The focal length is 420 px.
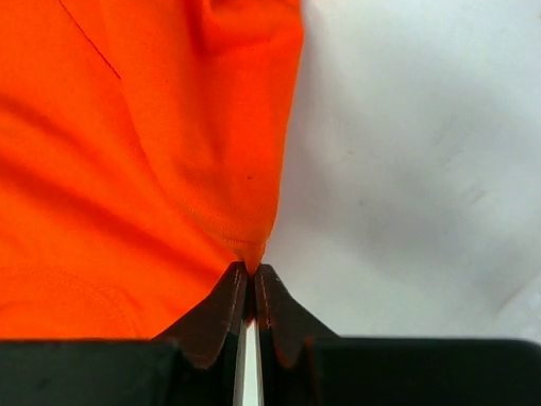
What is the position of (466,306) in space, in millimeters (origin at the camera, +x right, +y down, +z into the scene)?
(100, 53, 218)

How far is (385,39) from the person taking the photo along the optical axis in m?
0.17

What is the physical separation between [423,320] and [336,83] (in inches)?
5.14

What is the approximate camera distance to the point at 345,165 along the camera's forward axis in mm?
192

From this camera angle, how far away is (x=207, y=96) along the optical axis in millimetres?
168

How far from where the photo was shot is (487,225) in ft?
0.66

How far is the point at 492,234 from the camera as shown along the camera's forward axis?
0.20m

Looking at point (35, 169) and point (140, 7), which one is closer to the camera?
point (140, 7)

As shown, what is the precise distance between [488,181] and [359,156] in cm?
6.0

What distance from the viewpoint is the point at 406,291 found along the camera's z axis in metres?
0.21

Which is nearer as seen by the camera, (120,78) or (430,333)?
(120,78)

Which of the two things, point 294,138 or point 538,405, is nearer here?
point 538,405

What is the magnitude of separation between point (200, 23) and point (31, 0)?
0.222 feet

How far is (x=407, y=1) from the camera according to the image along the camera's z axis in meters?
0.17

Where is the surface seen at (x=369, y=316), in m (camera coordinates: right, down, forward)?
(0.052, 0.059, 0.221)

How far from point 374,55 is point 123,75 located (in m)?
0.10

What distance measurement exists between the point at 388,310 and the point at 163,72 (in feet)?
0.52

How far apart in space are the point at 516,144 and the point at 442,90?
0.04 meters

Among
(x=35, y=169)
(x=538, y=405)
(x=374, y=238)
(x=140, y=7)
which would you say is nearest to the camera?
(x=538, y=405)

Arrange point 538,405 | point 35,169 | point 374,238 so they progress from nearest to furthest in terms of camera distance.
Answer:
1. point 538,405
2. point 35,169
3. point 374,238

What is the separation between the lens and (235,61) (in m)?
0.17

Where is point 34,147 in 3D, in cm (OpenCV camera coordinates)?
(-10.3, -2.4, 17.7)

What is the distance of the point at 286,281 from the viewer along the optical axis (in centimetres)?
21.3
